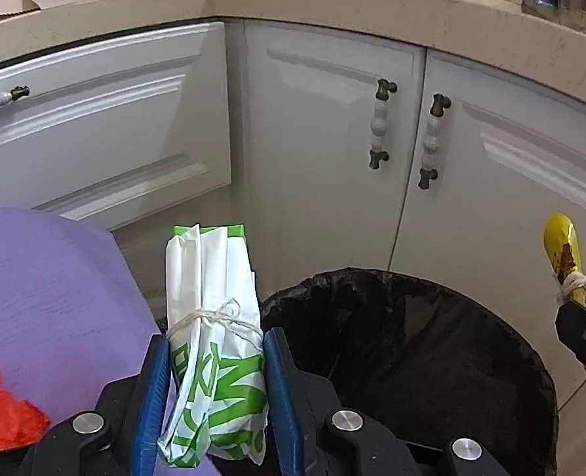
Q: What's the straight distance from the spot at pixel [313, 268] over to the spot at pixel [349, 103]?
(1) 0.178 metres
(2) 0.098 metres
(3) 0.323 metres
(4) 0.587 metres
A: 3
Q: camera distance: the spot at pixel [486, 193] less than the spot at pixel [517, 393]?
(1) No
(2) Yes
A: 1
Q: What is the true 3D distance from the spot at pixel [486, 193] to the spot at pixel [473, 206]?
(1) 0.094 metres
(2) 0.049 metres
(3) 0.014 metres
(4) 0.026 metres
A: 4
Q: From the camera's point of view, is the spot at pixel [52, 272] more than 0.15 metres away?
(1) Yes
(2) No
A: 1
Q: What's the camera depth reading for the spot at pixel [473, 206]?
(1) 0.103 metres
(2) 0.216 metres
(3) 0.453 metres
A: 3
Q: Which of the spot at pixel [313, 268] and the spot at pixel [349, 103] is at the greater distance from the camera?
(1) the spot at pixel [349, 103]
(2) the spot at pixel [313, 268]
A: 2
